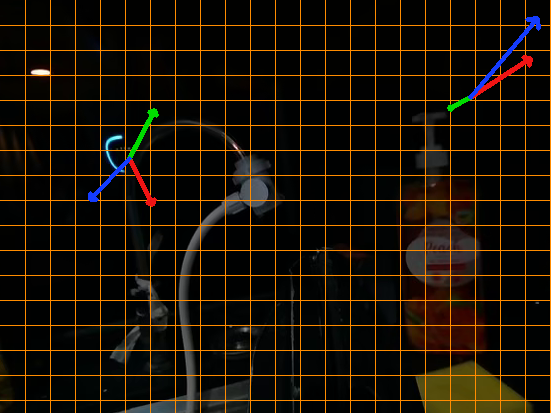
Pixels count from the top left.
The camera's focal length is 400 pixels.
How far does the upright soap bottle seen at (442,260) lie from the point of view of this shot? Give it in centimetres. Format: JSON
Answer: {"result_cm": 42.8}
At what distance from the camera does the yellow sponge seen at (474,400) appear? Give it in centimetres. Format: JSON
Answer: {"result_cm": 32.8}
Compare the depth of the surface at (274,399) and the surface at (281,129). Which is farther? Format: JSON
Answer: {"result": "surface at (281,129)"}
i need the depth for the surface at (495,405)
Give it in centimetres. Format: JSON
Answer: {"result_cm": 31.8}
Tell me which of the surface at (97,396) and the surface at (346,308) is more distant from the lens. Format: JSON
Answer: {"result": "surface at (97,396)"}
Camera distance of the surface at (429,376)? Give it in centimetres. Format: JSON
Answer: {"result_cm": 36.6}
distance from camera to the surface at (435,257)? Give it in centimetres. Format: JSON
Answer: {"result_cm": 43.0}
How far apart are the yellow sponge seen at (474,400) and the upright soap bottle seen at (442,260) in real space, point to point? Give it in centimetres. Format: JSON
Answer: {"result_cm": 14.6}
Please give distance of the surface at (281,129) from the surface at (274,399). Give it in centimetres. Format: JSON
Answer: {"result_cm": 50.4}
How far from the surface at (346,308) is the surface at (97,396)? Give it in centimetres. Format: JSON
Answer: {"result_cm": 49.5}
